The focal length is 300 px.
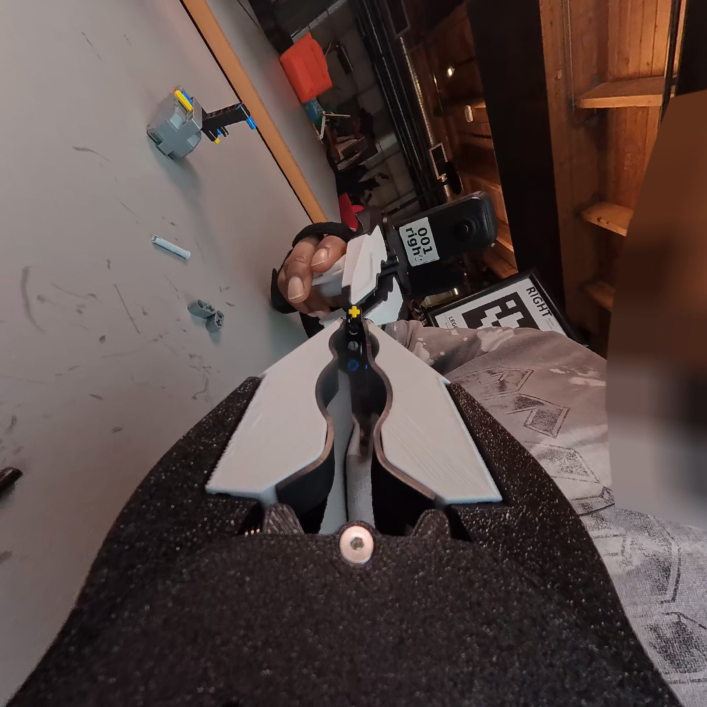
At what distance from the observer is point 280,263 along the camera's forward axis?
0.38 meters

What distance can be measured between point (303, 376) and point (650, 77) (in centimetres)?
438.9

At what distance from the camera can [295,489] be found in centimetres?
6.7

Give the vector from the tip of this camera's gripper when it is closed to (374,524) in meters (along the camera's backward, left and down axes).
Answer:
(-0.098, -0.018, 0.158)

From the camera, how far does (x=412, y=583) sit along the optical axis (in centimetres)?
4.7

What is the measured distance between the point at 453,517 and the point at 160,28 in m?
0.55

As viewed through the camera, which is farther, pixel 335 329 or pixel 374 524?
pixel 374 524

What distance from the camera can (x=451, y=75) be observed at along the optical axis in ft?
15.29

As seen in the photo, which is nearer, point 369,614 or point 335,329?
point 369,614

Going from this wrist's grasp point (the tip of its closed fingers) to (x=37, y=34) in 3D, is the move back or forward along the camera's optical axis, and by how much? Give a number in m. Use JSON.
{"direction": "forward", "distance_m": 0.019}

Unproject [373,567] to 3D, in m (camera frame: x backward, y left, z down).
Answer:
(-0.049, -0.003, 0.035)

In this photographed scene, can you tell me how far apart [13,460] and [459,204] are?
0.29 meters

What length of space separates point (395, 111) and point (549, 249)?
10.885 feet

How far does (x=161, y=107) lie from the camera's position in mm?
237

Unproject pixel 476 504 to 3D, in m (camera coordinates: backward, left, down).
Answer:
(-0.062, -0.026, 0.032)

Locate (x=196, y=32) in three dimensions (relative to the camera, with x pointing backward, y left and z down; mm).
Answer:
(-458, 242, -496)

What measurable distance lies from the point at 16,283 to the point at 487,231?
11.13 inches

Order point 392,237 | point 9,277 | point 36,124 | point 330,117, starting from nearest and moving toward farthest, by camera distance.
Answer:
point 9,277 < point 36,124 < point 392,237 < point 330,117

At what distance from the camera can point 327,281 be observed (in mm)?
202

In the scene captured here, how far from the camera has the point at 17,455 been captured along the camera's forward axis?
0.304ft

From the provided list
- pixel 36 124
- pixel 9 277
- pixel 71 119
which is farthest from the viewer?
pixel 71 119

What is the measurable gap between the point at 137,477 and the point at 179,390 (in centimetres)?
4.8

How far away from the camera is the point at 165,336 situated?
16.4 cm

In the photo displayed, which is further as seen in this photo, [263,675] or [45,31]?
[45,31]

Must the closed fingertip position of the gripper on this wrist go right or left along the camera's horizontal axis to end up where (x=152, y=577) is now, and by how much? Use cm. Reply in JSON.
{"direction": "left", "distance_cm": 3.4}

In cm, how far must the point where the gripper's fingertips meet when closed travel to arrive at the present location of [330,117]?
428.2

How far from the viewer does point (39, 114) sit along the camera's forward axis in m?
0.15
